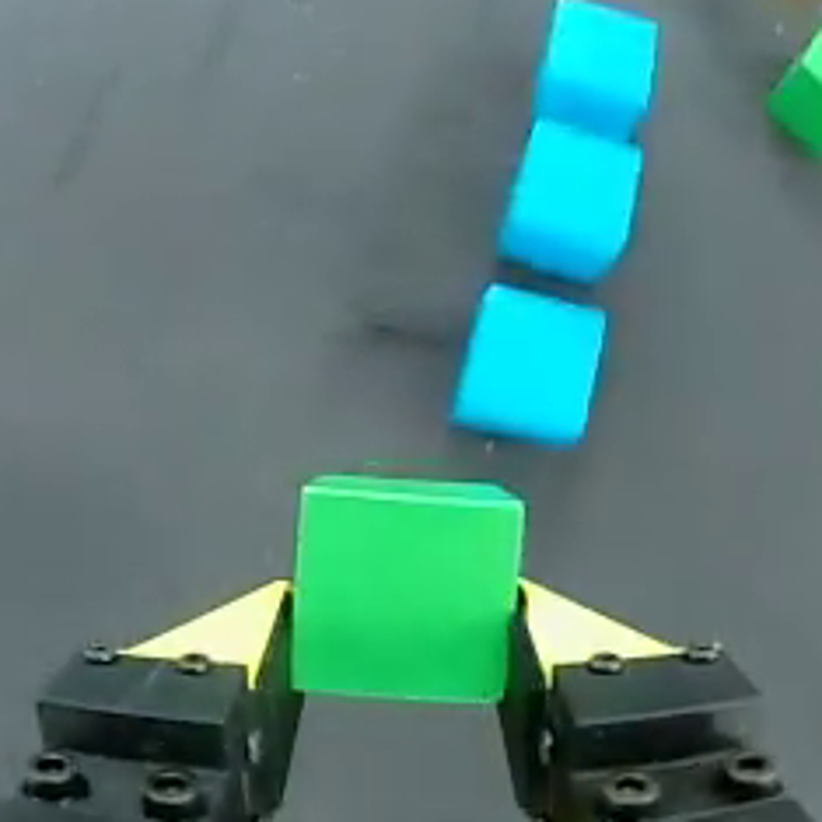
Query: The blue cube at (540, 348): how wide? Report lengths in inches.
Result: 1.2 in.
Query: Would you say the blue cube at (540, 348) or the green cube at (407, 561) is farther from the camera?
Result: The blue cube.
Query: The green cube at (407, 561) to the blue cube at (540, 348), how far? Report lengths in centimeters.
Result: 8.8 cm.
